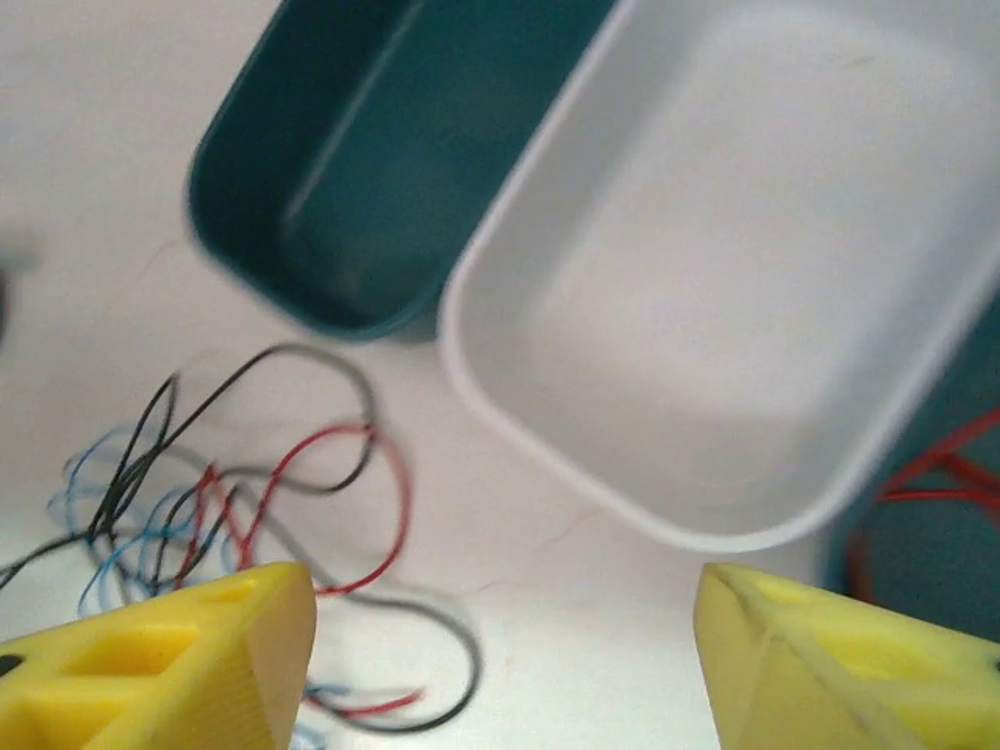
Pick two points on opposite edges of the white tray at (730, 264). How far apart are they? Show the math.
Real size: about 16.4 cm
Opposite edges: (558, 102), (952, 348)
Size in the image = sqrt((952 - 558)^2 + (348 - 102)^2) = 464 px
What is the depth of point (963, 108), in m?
0.251
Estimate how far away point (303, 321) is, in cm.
27.3
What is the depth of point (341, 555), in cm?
32.1
